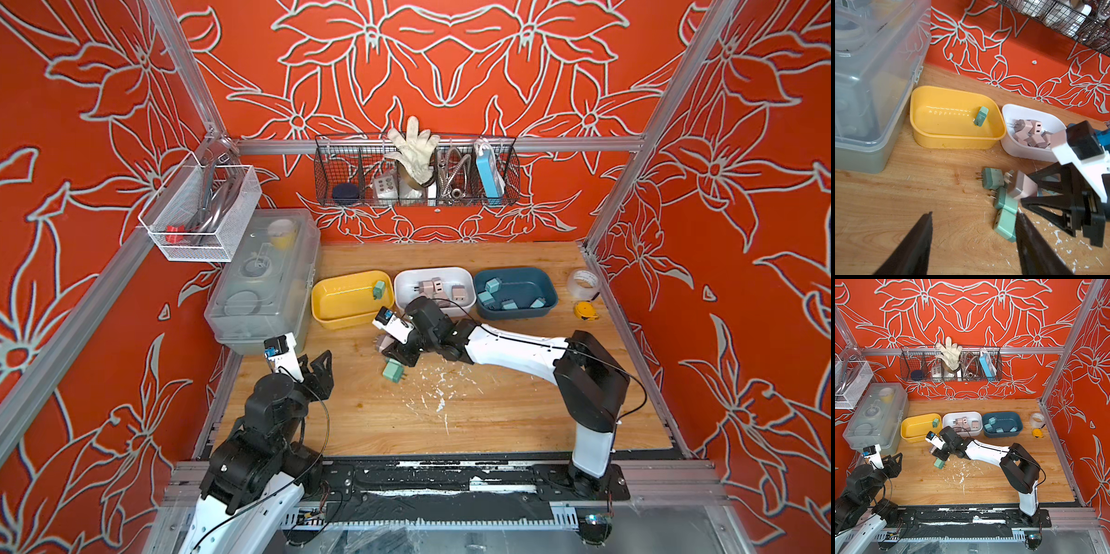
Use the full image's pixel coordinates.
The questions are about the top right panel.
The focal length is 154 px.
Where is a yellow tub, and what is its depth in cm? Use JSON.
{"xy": [954, 140], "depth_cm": 35.2}
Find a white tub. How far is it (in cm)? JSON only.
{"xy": [1021, 150], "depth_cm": 41.3}
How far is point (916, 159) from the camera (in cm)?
35.1
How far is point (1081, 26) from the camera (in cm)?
41.7
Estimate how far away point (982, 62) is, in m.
0.620
